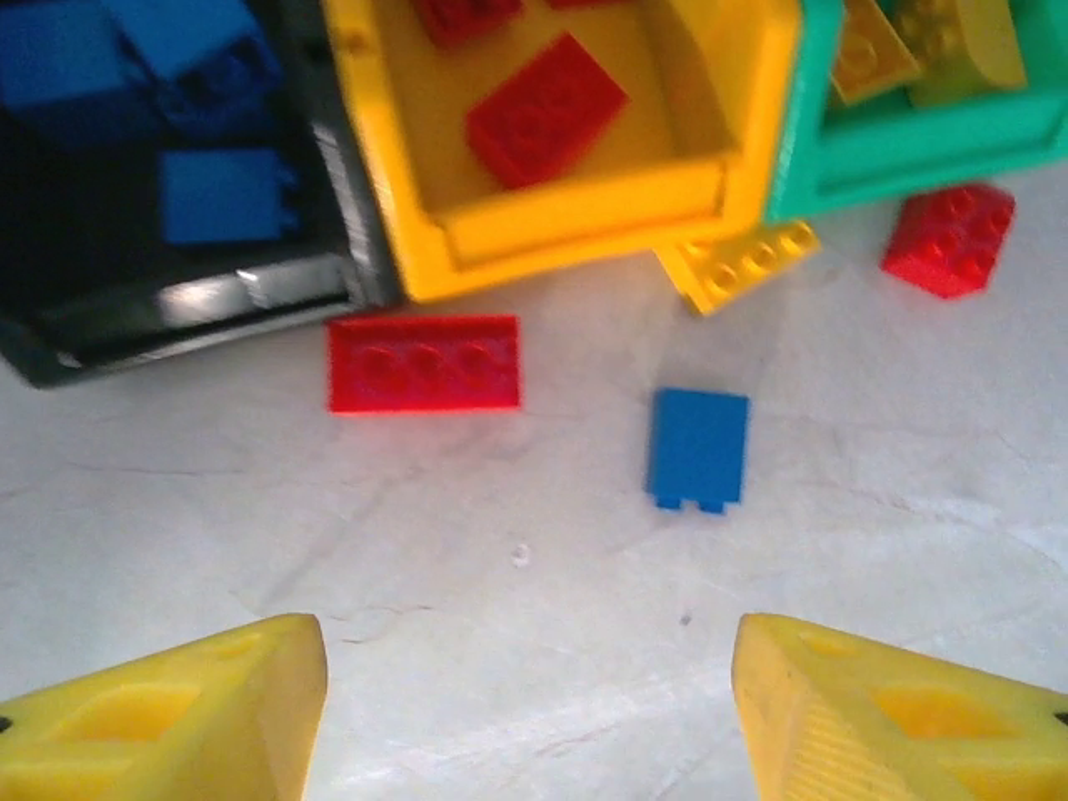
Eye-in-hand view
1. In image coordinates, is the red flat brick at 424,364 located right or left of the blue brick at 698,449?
left
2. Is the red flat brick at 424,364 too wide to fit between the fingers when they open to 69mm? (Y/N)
N
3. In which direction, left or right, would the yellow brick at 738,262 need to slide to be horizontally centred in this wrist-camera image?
left
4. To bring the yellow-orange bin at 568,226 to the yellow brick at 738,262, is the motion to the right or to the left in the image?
right
